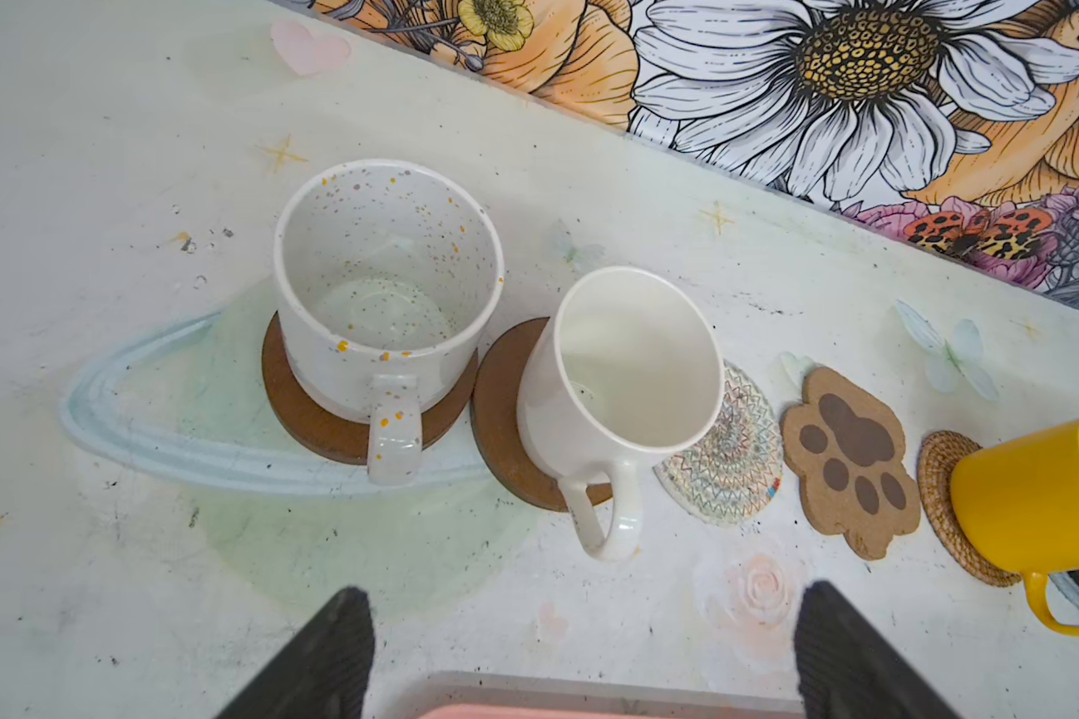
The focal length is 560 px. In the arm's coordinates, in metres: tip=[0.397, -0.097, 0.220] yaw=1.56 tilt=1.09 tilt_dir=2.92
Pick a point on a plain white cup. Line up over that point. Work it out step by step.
Plain white cup: at (622, 311)
Where the gripper would land: (416, 671)
Offset right in the image ≈ 0.065 m
Offset up in the image ≈ 0.139 m
Image right, in the arm's axes = (cos(yaw), sin(yaw)) = (cos(1.56), sin(1.56)) = (0.011, 1.000)
Image up, in the arm's axes = (-sin(yaw), cos(yaw)) = (-1.000, 0.011)
Move = offset right * image right + offset up * image up = 0.065 * (0.011, 1.000) + 0.139 * (-1.000, 0.011) = (-0.138, 0.067) m
Target = tip + move = (0.397, -0.097) + (-0.138, 0.067) = (0.259, -0.030) m
Distance to move = sqrt((-0.138)^2 + 0.067^2) = 0.153 m
Lined up before moving (within 0.02 m)? 0.153 >= 0.02, so no
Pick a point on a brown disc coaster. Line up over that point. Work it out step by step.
Brown disc coaster: at (495, 401)
Where the gripper would land: (416, 671)
Offset right in the image ≈ 0.023 m
Offset up in the image ≈ 0.121 m
Image right, in the arm's axes = (cos(yaw), sin(yaw)) = (cos(1.56), sin(1.56)) = (0.011, 1.000)
Image up, in the arm's axes = (-sin(yaw), cos(yaw)) = (-1.000, 0.011)
Move = offset right * image right + offset up * image up = 0.023 * (0.011, 1.000) + 0.121 * (-1.000, 0.011) = (-0.121, 0.024) m
Target = tip + move = (0.397, -0.097) + (-0.121, 0.024) = (0.276, -0.073) m
Distance to move = sqrt((-0.121)^2 + 0.024^2) = 0.123 m
Lined up before moving (within 0.02 m)? 0.123 >= 0.02, so no
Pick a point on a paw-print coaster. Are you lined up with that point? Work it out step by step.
Paw-print coaster: at (844, 429)
Where the gripper would land: (416, 671)
Offset right in the image ≈ 0.284 m
Offset up in the image ≈ 0.142 m
Image right, in the arm's axes = (cos(yaw), sin(yaw)) = (cos(1.56), sin(1.56)) = (0.011, 1.000)
Image up, in the arm's axes = (-sin(yaw), cos(yaw)) = (-1.000, 0.011)
Move = offset right * image right + offset up * image up = 0.284 * (0.011, 1.000) + 0.142 * (-1.000, 0.011) = (-0.139, 0.286) m
Target = tip + move = (0.397, -0.097) + (-0.139, 0.286) = (0.258, 0.189) m
Distance to move = sqrt((-0.139)^2 + 0.286^2) = 0.318 m
Lined up (within 0.02 m)? 0.318 >= 0.02, so no
